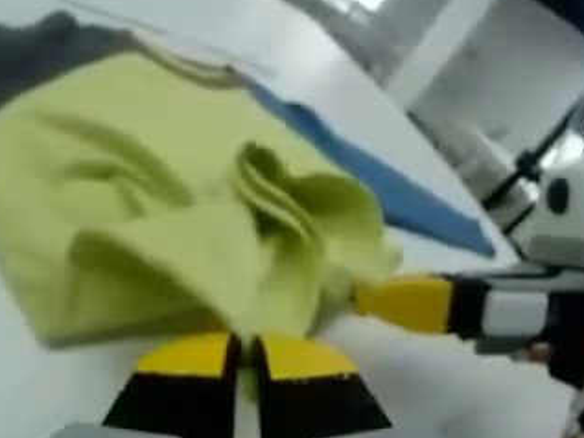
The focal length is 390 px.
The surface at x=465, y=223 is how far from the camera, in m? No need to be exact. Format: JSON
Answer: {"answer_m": 0.55}
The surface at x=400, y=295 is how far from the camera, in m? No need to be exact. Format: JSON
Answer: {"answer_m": 0.18}
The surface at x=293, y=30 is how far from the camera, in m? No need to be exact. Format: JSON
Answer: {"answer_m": 0.77}
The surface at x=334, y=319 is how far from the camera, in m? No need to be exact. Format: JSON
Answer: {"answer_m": 0.24}
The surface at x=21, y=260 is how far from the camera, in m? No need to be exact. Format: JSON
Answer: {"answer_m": 0.13}
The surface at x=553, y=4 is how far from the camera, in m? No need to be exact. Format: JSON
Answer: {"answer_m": 3.42}
